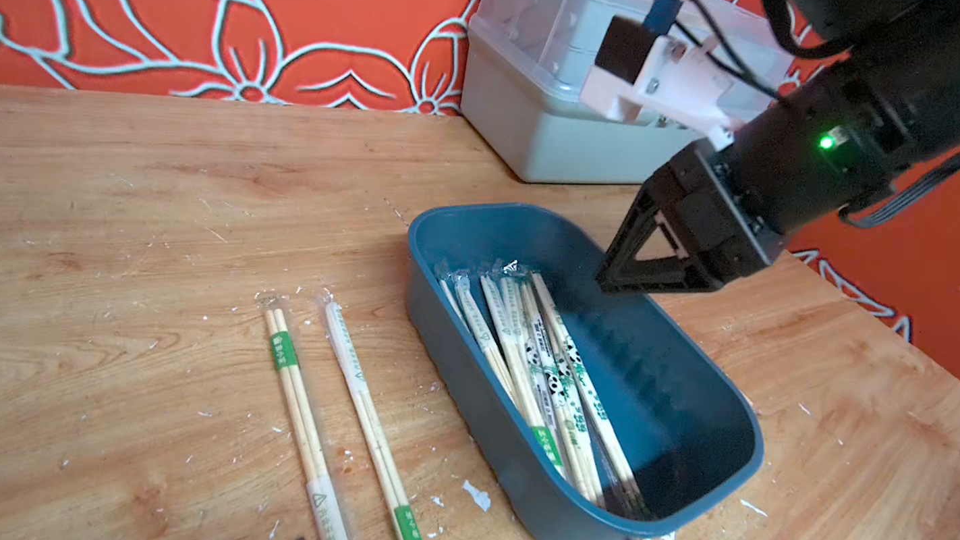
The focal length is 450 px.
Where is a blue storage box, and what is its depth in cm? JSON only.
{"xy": [681, 416], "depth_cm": 31.6}
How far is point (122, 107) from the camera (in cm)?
44.4
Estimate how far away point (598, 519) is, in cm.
21.1
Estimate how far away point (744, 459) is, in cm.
26.3
